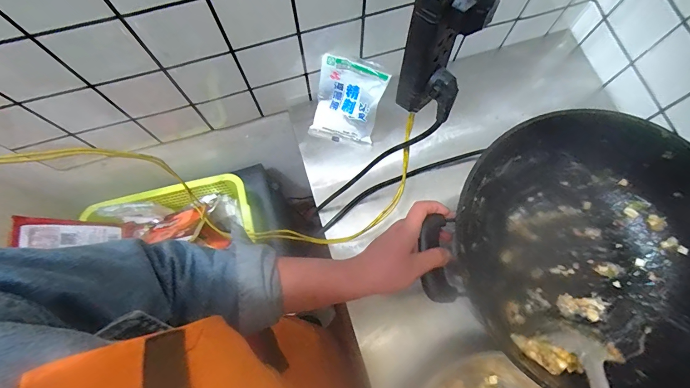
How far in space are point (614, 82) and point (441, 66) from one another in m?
0.49

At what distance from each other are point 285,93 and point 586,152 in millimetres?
495

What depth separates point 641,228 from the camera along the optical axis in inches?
20.20

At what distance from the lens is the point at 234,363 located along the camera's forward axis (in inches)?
9.34

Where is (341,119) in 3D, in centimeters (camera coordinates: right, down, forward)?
(-0.6, -13.7, 65.2)

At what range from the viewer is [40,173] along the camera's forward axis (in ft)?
2.17

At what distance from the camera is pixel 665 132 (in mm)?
452

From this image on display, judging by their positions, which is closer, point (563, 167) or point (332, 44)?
point (563, 167)

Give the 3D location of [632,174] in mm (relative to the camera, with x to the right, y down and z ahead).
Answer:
(407, -28, 501)

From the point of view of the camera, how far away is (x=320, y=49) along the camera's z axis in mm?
629

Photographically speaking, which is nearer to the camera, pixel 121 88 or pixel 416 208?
pixel 416 208

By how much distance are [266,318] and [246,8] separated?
0.38m

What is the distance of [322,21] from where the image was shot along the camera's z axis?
517 mm

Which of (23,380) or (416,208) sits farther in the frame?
(416,208)

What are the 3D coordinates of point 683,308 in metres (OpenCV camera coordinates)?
(0.440, 0.149, 0.460)

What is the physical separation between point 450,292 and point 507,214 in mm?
208

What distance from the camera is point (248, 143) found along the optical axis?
2.615 feet

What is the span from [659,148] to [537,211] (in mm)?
167

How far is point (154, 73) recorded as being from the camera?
505 mm

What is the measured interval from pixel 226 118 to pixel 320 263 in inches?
16.82

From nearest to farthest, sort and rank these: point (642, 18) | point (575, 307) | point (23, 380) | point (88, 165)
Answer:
point (23, 380) < point (575, 307) < point (642, 18) < point (88, 165)

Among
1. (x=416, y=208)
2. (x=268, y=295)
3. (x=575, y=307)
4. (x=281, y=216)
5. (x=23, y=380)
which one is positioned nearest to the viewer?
(x=23, y=380)

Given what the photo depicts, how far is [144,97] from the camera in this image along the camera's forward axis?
54.7 cm
